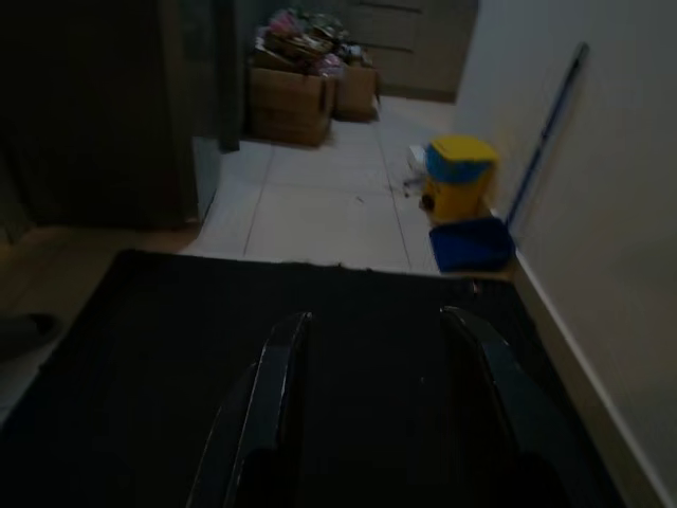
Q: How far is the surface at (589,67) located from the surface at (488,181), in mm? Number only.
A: 564
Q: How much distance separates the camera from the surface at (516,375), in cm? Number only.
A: 8.0
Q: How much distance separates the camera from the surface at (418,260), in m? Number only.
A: 1.419
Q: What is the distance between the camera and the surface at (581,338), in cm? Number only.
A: 102.3
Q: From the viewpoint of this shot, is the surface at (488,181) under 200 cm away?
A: Yes.
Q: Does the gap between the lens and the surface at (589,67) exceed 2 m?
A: No.
